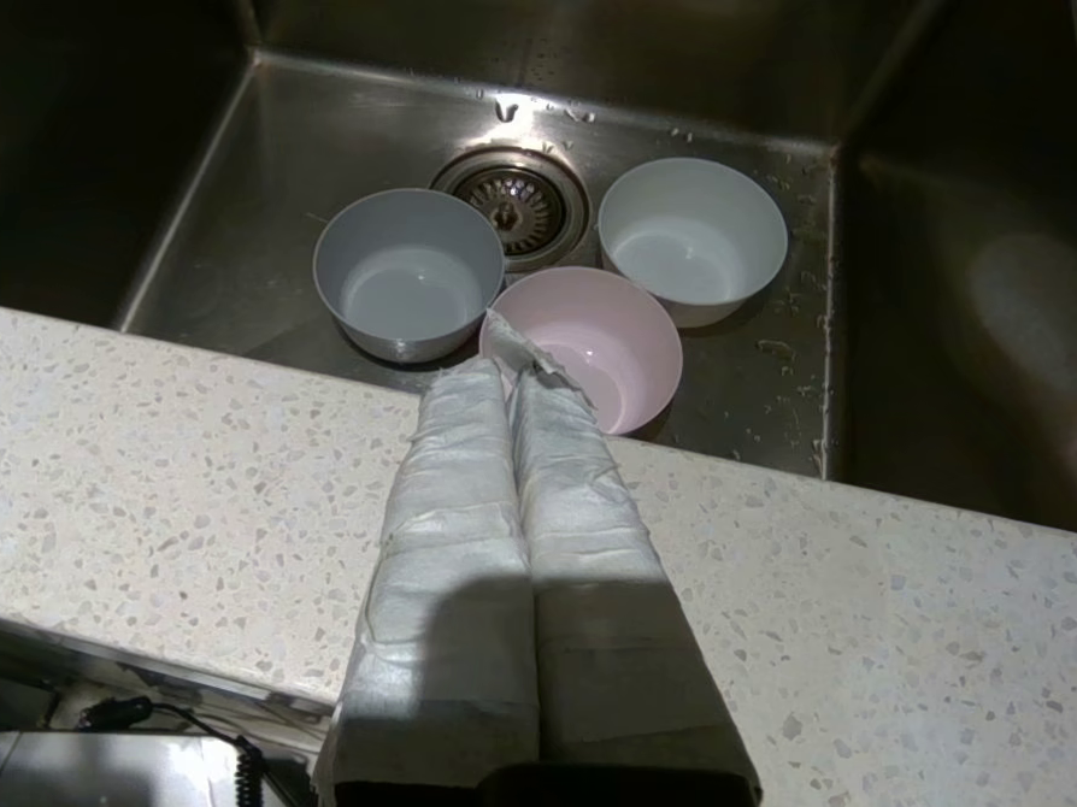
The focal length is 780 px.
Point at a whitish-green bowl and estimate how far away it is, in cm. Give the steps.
Position in the image: (690, 230)
Endpoints: (626, 171), (758, 291)
Apparent size = sqrt((758 - 626)^2 + (291 - 171)^2) = 178 px
True size ≈ 12.1 cm
Distance from the camera = focal length * true size / apparent size = 780 * 12.1 / 178 = 53.0 cm
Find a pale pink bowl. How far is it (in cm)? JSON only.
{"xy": [600, 345], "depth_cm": 48.9}
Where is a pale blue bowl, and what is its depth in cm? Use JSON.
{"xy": [406, 272], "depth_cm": 52.9}
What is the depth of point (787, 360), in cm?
50.0
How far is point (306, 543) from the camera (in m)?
0.211
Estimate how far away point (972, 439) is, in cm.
34.7
